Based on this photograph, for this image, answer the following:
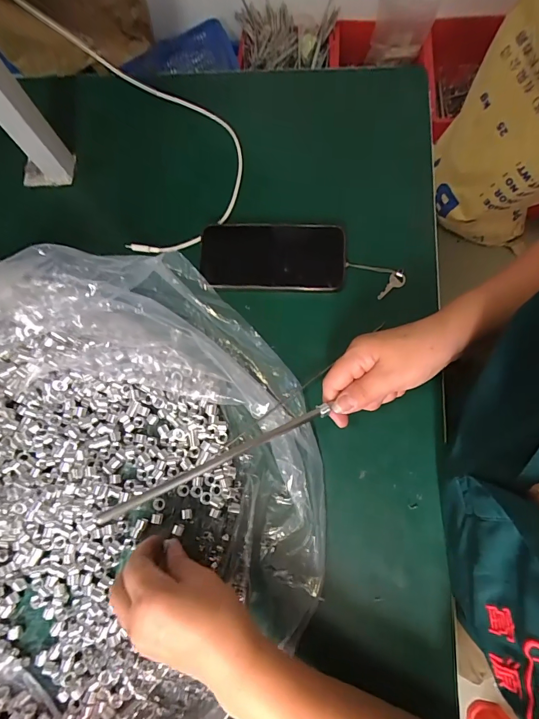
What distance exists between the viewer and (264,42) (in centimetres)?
118.8

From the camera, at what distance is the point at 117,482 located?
0.38 m

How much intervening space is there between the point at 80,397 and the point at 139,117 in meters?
0.34

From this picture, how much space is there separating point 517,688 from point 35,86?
705mm

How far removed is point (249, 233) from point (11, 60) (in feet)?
3.63

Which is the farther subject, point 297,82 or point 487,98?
point 487,98

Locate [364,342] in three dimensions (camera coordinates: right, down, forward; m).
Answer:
(0.085, -0.011, 0.322)

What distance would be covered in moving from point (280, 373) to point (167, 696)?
1.039 feet

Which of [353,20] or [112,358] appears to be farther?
[353,20]

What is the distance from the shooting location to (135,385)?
15.80 inches

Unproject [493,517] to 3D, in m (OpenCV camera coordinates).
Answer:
(0.135, 0.096, 0.202)

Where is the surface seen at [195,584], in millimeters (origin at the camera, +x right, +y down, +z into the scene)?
(-59, 185, 291)

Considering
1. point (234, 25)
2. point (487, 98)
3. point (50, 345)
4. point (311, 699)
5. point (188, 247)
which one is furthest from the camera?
point (234, 25)

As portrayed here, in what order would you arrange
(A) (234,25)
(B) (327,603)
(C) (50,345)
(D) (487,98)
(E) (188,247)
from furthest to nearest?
1. (A) (234,25)
2. (D) (487,98)
3. (E) (188,247)
4. (C) (50,345)
5. (B) (327,603)

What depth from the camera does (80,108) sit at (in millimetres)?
491

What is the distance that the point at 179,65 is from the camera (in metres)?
1.36

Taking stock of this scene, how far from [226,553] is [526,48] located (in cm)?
113.8

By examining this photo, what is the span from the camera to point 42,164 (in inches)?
18.67

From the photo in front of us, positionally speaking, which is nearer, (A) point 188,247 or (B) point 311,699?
(B) point 311,699

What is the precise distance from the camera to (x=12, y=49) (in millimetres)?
1070

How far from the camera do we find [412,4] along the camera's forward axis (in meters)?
1.18

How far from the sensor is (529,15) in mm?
796

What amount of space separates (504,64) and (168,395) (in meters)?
1.04
